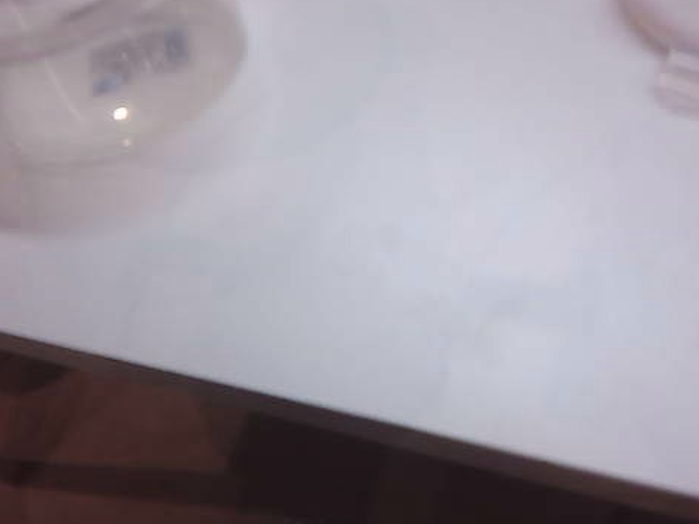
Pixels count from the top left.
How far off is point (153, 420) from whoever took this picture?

1120 mm.

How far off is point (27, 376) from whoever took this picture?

1219 mm.

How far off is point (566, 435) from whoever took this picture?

219 mm.

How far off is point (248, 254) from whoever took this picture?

288 mm.

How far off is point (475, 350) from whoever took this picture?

243 mm.

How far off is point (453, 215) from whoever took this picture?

278 mm.

